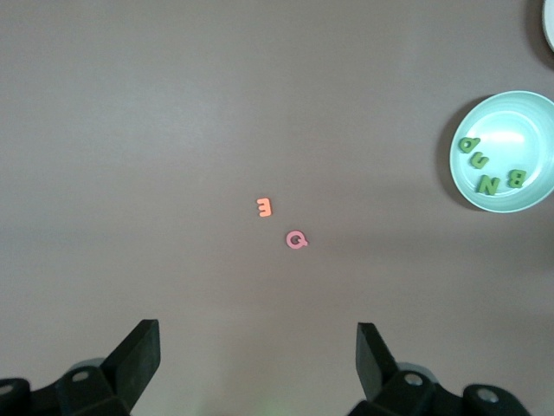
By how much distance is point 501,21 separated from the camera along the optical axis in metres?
0.536

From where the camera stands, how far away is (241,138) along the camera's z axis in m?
0.576

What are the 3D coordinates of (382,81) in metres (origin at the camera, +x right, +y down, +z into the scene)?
(0.170, -0.217, 0.555)

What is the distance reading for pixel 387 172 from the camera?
1.915ft

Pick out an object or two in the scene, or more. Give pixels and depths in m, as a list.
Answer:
- green plate (519, 129): 0.562 m

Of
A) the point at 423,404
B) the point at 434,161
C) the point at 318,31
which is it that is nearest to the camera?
the point at 423,404

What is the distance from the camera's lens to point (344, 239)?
0.607m

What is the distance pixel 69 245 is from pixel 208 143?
0.324 meters

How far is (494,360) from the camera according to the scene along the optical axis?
64.8 cm

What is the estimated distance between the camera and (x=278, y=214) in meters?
0.600

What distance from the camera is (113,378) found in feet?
0.373

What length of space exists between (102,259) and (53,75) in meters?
0.328

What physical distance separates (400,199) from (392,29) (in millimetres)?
280

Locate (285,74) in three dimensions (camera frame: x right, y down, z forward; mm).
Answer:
(9, -228, 555)

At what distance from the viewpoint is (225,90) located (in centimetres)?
56.1

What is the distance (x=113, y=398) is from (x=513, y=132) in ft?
2.207

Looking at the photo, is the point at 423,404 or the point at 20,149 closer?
the point at 423,404

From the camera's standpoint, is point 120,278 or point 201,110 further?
point 120,278
